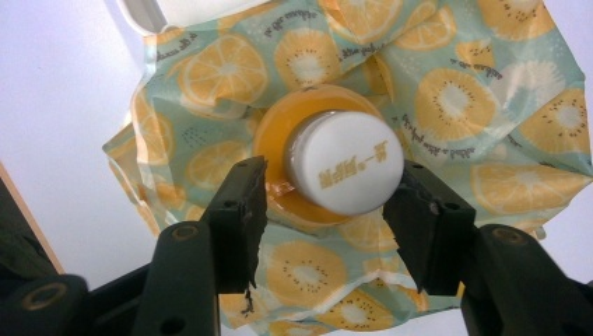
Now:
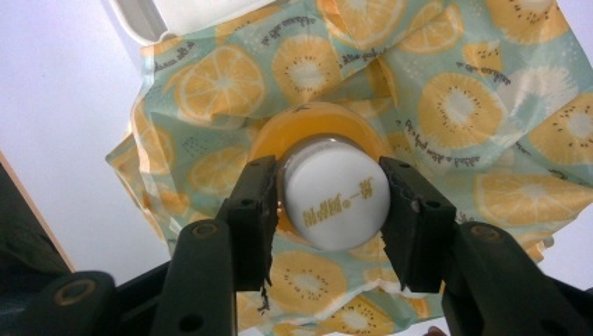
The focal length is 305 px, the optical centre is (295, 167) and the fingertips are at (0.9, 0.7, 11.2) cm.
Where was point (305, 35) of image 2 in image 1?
[306, 29]
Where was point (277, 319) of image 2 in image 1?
[274, 316]
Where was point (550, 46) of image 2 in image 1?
[538, 42]
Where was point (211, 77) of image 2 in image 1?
[215, 64]
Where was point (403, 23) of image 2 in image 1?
[400, 20]
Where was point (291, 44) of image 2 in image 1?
[293, 36]
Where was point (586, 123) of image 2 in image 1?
[574, 115]
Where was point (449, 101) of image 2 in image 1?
[444, 95]
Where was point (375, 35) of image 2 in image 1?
[374, 30]
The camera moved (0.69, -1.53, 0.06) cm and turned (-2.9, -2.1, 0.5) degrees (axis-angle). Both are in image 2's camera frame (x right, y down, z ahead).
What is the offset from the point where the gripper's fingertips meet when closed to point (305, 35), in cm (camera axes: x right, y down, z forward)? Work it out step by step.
Same point in image 1: (306, 29)
Lens distortion: small
Corrected for the turn = (306, 29) rotated by (2.9, 2.1, -0.5) degrees = (316, 10)
Parallax in y = 10 - 35 = -25 px
Pixels from centre = 10 - 167 = -157 px
Depth = (focal length * move down - pixels from centre * move ahead) / parallax = (305 * (-1.53) - (-157) * 0.06) / (-25) = (-466.65 - (-9.42)) / (-25) = -457.23 / (-25) = 18.3 cm
Right of the camera = (x - centre x) * depth / focal length = (305 - 295) * 18.3 / 305 = 0.6 cm
Down from the camera = (y - centre y) * depth / focal length = (35 - 167) * 18.3 / 305 = -7.9 cm
Offset = (right, down, depth) - fingertips = (0.6, -7.9, 18.3) - (0.9, 0.7, 11.2) = (-0.3, -8.6, 7.1) cm
Would closing now pinch that exact spot? no
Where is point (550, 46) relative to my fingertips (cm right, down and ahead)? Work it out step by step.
Same point in image 1: (538, 42)
Lens distortion: small
Corrected for the turn = (538, 42) rotated by (2.9, 2.1, -0.5) degrees = (562, 17)
Parallax in y = 17 - 46 = -29 px
Pixels from centre = 17 - 167 = -150 px
Depth = (focal length * move down - pixels from centre * move ahead) / parallax = (305 * (-1.53) - (-150) * 0.06) / (-29) = (-466.65 - (-9)) / (-29) = -457.65 / (-29) = 15.8 cm
Right of the camera = (x - centre x) * depth / focal length = (550 - 295) * 15.8 / 305 = 13.2 cm
Down from the camera = (y - centre y) * depth / focal length = (46 - 167) * 15.8 / 305 = -6.3 cm
Offset = (right, down, depth) - fingertips = (13.2, -6.3, 15.8) - (0.9, 0.7, 11.2) = (12.3, -7.0, 4.6) cm
Would closing now pinch that exact spot? no
